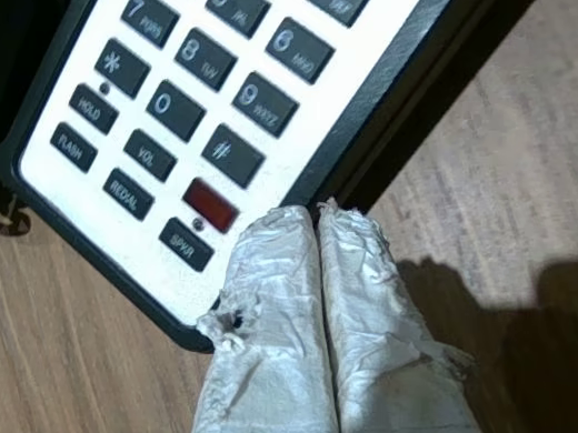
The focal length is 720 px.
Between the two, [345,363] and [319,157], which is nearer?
[345,363]

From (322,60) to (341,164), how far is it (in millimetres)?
25

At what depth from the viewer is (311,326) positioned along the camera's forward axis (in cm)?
8.8

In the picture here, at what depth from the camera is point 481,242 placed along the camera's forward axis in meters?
0.20

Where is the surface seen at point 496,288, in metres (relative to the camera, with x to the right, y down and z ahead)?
(0.055, 0.020, 0.193)

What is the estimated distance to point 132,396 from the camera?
8.61 inches

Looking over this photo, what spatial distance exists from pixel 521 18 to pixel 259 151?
78 mm

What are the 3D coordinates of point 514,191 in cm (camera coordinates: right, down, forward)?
(5.9, -0.6, 19.2)

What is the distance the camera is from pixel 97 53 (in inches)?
7.69

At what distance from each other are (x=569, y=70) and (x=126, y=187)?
0.392ft

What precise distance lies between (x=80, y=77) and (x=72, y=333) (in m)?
0.08

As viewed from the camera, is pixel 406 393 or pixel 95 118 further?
pixel 95 118

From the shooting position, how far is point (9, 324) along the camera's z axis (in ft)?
0.77

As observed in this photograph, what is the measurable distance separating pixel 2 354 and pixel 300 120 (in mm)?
137

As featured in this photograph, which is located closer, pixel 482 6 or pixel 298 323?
pixel 298 323

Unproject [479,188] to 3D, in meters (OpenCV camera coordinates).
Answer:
(0.051, -0.007, 0.195)

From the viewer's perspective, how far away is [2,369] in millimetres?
236

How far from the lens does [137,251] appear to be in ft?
0.63

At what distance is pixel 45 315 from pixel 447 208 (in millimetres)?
133

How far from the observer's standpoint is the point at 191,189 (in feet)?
0.61

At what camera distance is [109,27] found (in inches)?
7.62
